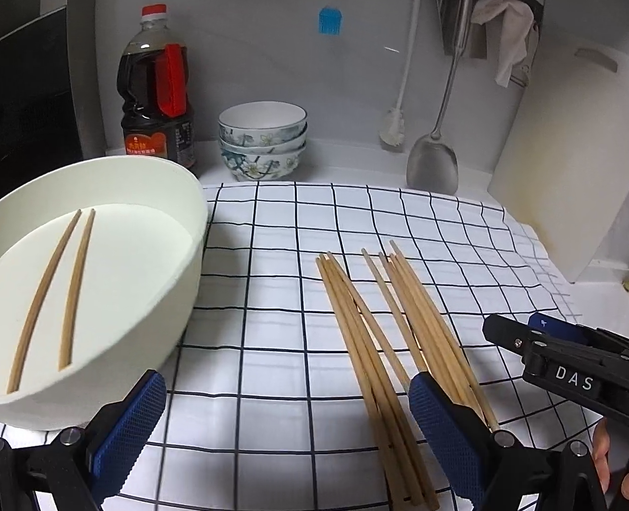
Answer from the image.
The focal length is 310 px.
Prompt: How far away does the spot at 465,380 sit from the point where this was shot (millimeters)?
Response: Around 210 millimeters.

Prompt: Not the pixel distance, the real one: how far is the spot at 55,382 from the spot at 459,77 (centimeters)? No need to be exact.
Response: Close to 61 centimeters.

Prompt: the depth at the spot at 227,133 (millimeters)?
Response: Somewhere near 342 millimeters.

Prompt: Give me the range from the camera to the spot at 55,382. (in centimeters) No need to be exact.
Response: It's 9 centimeters away.

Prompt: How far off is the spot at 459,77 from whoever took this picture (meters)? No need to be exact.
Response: 0.42 meters or so.

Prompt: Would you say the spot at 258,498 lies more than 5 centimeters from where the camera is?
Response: yes

